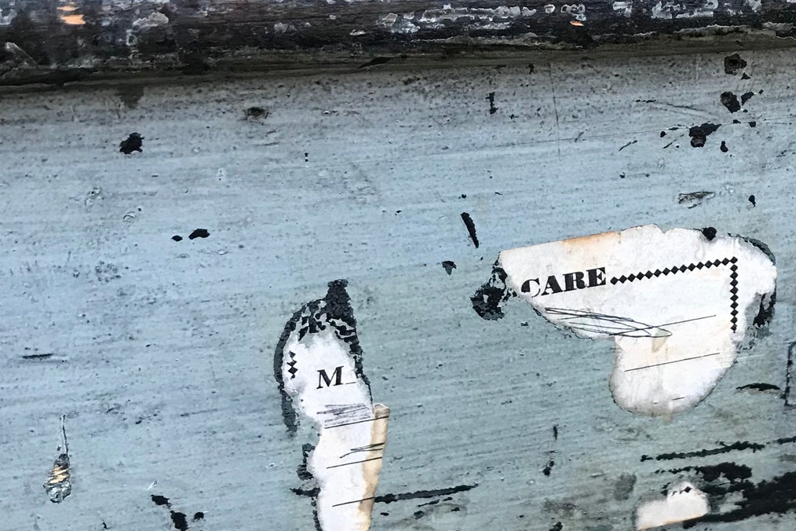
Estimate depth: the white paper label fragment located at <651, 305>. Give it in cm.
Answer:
50.1 centimeters
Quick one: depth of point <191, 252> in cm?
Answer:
46.7 centimeters
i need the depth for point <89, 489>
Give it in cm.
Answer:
48.8 centimeters
